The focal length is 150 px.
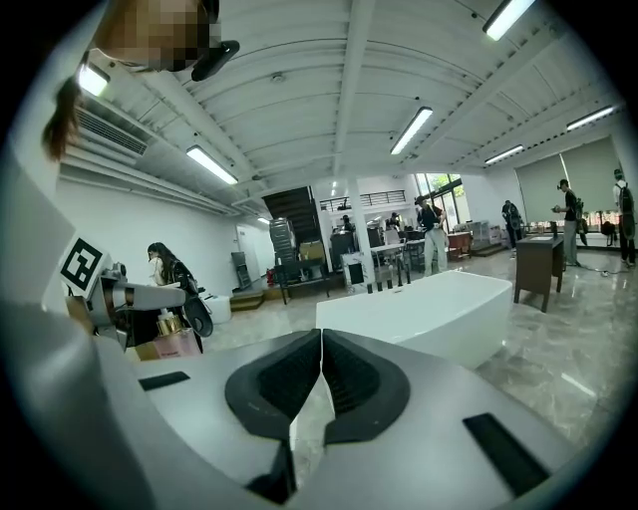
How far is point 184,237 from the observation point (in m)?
2.52

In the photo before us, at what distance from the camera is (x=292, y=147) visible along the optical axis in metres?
2.35

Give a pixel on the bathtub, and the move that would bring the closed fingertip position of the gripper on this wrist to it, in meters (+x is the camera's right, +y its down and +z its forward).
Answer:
(419, 310), offset (0.633, 0.292, 0.728)

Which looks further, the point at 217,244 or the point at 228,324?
the point at 217,244

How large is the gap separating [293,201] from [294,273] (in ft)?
6.83

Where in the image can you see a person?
(164,274)

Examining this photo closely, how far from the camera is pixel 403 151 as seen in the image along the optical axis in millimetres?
2818

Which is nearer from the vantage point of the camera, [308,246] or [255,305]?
[255,305]

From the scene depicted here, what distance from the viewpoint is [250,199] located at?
3.45 metres

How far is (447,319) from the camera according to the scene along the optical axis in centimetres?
64.0

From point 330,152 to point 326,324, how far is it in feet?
10.24

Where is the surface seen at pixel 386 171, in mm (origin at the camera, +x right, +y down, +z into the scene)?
(1686, -2216, 3431)

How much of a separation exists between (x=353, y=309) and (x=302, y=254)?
255.0 cm

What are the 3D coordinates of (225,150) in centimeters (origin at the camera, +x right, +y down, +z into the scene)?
(-146.1, -161.5, 177.6)

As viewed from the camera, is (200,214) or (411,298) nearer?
(411,298)

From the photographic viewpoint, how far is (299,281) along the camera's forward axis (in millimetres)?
3496

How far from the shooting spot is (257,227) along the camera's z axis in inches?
213.52

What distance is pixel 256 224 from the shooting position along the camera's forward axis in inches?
212.98

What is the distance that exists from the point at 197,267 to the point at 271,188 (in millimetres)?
2513
